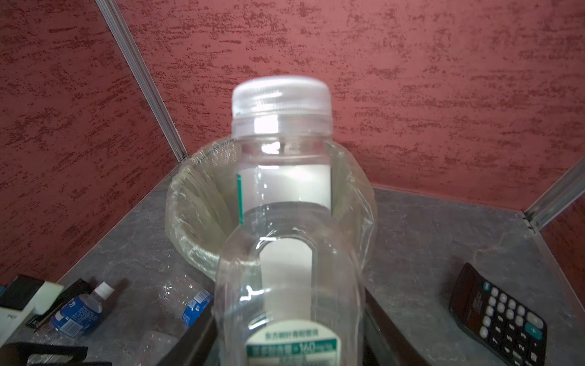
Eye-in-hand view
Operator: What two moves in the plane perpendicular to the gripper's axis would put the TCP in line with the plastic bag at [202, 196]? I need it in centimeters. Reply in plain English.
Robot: The sideways and vertical offset from the gripper's axis to the plastic bag at [202, 196] is 14.4 centimetres left and 8.4 centimetres down.
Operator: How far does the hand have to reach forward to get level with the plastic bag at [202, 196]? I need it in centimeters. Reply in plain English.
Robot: The approach-axis offset between the TCP and the plastic bag at [202, 196] is 22.4 centimetres.
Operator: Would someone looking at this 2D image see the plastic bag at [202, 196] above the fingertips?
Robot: Yes.
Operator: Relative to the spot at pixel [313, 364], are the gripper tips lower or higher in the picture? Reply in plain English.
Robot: In the picture, the gripper tips appear higher than the spot at pixel [313, 364].
